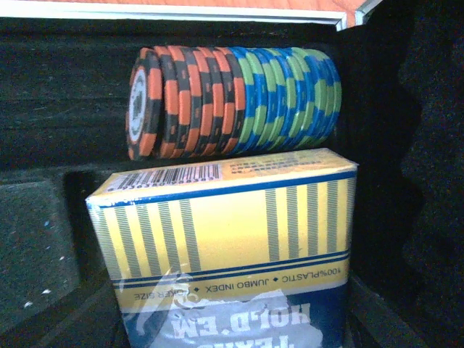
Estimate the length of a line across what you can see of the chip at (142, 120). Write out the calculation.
True span ≈ 3.7 cm
Edges: (138, 159), (150, 49)
Span in the image = √((150 - 138)² + (159 - 49)²) = 111 px
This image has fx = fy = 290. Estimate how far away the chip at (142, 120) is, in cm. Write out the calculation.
Depth = focal length · true span / span in the image = 290 · 3.7 / 111 = 9.7 cm
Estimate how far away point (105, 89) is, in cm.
11.3
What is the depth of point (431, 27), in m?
0.088
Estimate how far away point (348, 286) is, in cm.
8.5
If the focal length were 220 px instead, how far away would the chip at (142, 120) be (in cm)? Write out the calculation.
Depth = focal length · true span / span in the image = 220 · 3.7 / 111 = 7.3 cm
